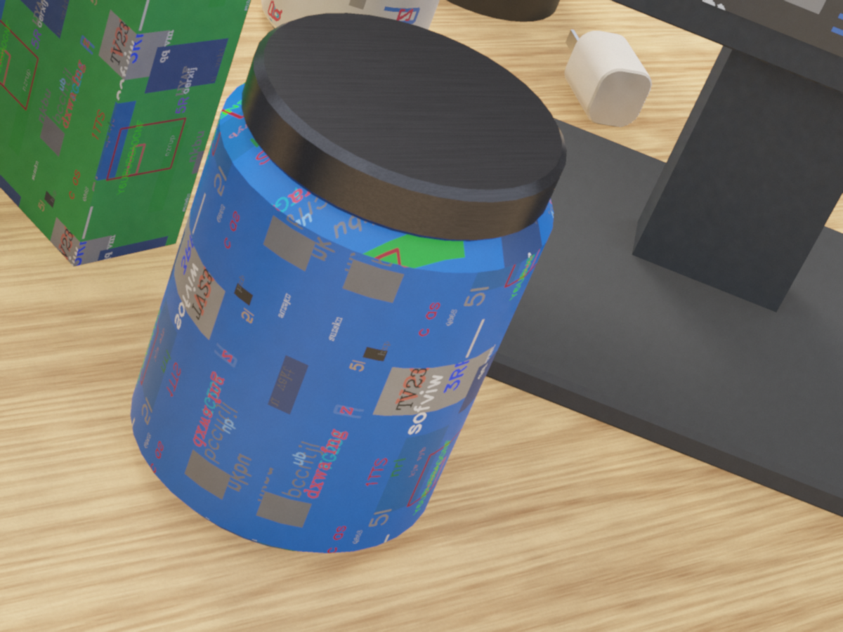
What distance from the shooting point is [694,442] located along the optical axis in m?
0.564

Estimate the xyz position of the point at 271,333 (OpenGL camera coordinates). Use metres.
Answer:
(-0.036, -0.004, -0.433)

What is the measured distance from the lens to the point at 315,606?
464 millimetres

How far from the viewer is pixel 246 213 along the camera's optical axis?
425mm

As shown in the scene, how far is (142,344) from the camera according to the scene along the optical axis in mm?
524

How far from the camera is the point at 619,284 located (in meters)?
0.618

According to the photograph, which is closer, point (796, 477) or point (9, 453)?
point (9, 453)

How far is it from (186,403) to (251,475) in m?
0.025

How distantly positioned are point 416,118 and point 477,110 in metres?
0.020

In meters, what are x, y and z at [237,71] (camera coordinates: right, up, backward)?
(-0.068, 0.090, -0.668)

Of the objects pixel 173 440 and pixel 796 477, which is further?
pixel 796 477

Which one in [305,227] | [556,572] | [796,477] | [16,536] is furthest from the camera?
[796,477]

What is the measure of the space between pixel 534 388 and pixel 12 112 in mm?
181

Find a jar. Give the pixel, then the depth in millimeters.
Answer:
[343, 281], 419 millimeters

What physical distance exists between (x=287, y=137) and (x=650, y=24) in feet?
1.459

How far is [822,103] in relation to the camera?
0.594m

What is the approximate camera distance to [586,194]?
0.660m

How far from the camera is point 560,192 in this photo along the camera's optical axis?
655 mm
